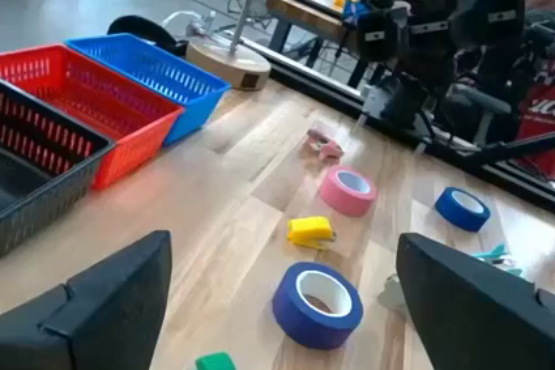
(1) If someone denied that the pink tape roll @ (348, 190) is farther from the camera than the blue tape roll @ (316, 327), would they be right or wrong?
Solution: Wrong
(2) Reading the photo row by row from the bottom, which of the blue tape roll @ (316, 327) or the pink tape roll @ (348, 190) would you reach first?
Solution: The blue tape roll
